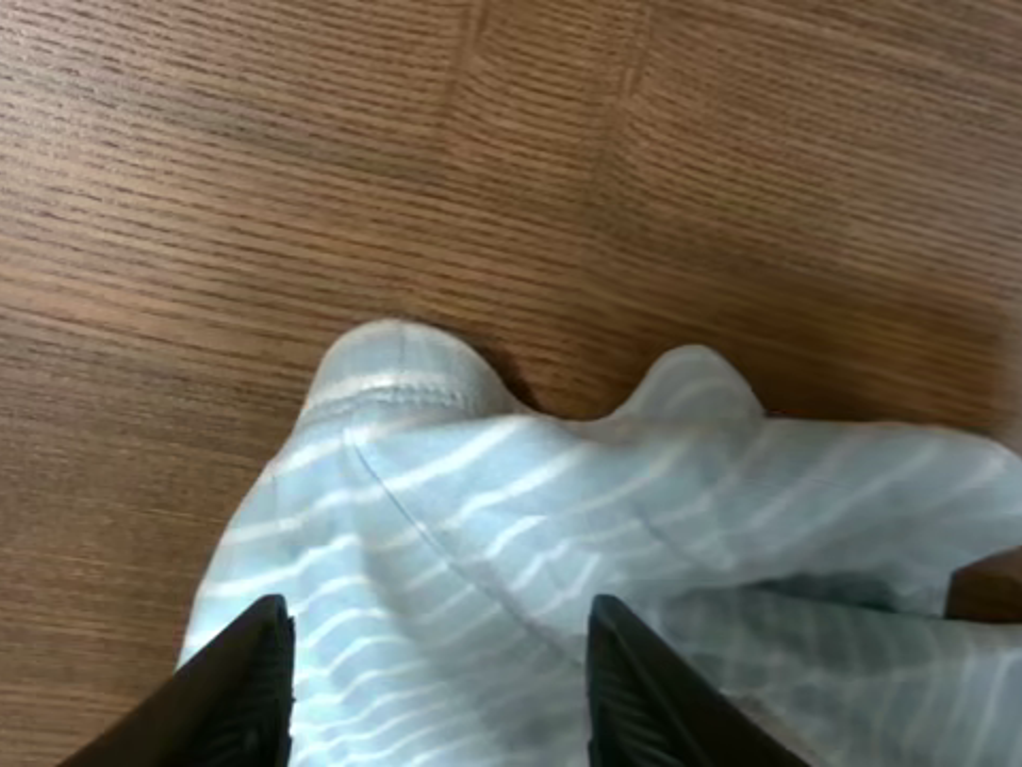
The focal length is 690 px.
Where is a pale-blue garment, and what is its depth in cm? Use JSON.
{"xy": [448, 512], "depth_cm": 15.6}
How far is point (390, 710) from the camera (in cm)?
16.7
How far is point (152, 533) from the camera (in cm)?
16.1
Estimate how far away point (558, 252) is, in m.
0.16
